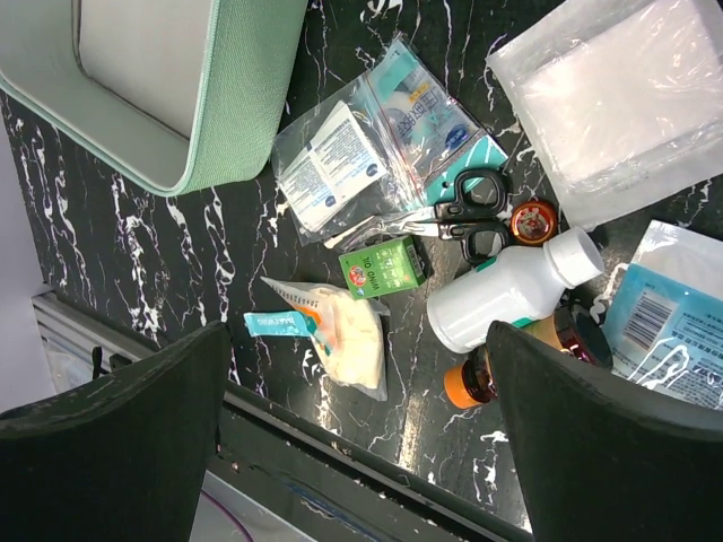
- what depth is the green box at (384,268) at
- 31.4 cm
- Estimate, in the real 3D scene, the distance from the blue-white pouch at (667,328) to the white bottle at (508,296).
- 8.3 cm
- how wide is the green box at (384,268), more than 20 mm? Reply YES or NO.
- YES
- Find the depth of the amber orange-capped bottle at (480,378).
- 28.4 cm
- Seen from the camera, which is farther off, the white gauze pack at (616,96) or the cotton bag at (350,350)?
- the cotton bag
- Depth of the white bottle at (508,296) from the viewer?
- 25.0 cm
